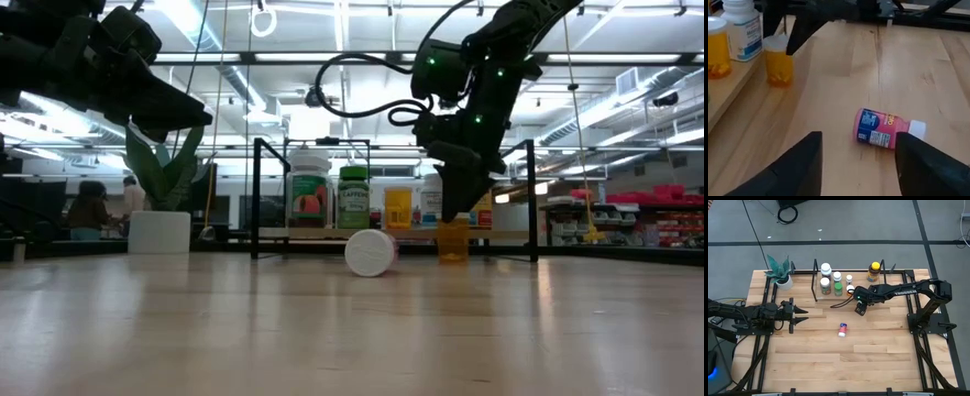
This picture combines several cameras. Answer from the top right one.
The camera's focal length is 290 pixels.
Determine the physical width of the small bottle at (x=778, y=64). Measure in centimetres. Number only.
3.8
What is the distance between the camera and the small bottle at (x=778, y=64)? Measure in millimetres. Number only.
405
